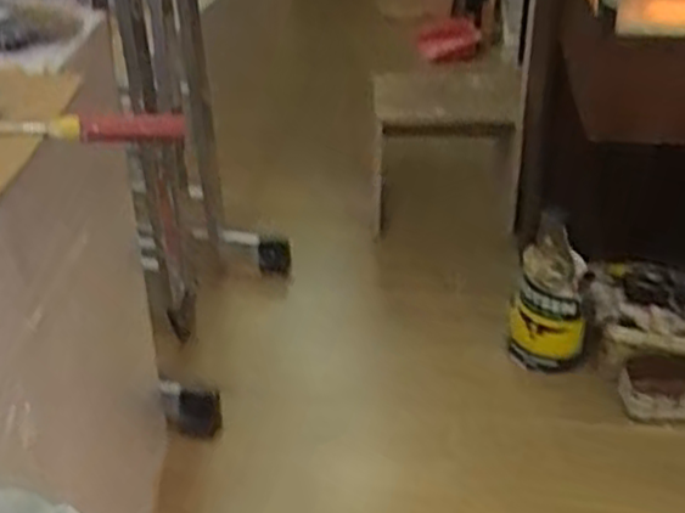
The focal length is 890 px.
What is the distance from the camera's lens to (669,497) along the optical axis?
1555 mm

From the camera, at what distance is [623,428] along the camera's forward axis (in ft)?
5.208

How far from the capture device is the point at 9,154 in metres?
0.791

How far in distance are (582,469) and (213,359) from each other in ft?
2.756

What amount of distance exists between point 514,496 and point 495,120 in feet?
3.256

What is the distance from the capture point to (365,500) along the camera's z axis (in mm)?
1859

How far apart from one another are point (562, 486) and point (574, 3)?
813 millimetres

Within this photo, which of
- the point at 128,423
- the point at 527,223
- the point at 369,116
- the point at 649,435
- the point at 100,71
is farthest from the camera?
the point at 369,116

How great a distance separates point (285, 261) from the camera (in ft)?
6.658

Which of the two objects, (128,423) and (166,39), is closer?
(128,423)

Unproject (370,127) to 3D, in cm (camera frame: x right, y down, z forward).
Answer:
(6.7, -31.2, 214.5)

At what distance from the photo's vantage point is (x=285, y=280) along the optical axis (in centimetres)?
198.9

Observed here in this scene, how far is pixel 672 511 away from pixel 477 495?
13.39 inches

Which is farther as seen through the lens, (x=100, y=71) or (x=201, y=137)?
(x=201, y=137)

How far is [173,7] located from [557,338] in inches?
36.79

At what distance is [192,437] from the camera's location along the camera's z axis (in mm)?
1552

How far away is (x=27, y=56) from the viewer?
3.317ft

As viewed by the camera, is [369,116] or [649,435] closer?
[649,435]

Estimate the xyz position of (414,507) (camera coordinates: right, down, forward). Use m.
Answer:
(0.142, 0.499, 1.774)

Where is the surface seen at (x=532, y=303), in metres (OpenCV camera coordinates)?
(0.360, 0.089, 1.697)

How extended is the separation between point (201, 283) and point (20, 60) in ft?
3.285

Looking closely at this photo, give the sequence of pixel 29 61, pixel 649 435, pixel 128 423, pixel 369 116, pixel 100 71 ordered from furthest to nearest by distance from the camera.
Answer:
pixel 369 116
pixel 649 435
pixel 128 423
pixel 100 71
pixel 29 61

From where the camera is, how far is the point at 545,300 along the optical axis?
5.454 ft
